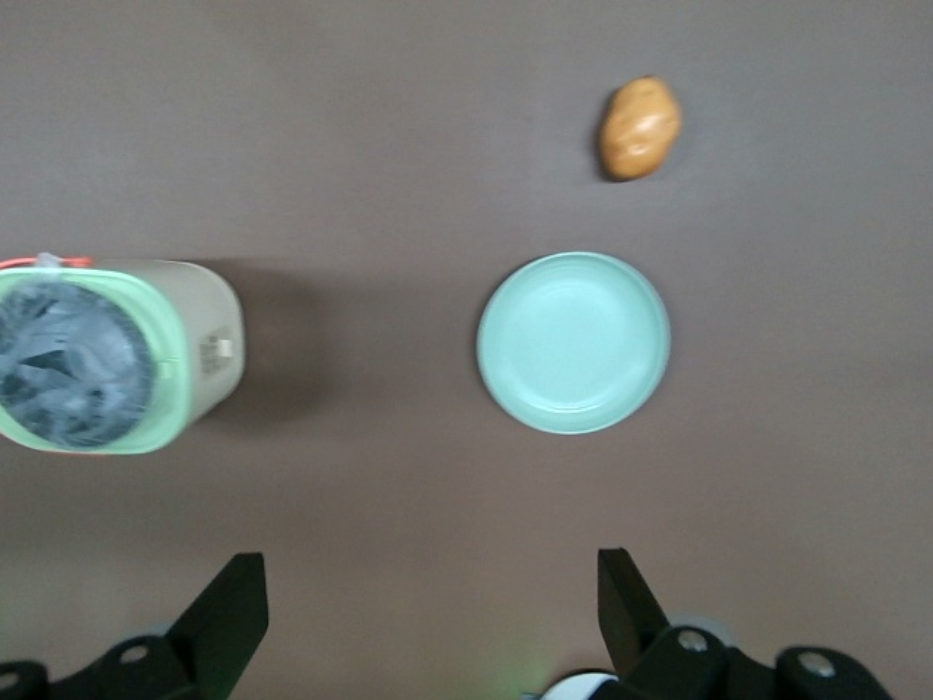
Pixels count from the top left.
Would the plate at pixel (575, 341) make it through a 40 cm-wide passage?
Answer:
Yes
Measure the plate at pixel (575, 341) to the rice cooker at pixel (110, 358), straight line. (in cm)
Answer:
43.4 cm
Report the depth value at the plate at pixel (575, 341). (in cm)
Answer:
61.1 cm
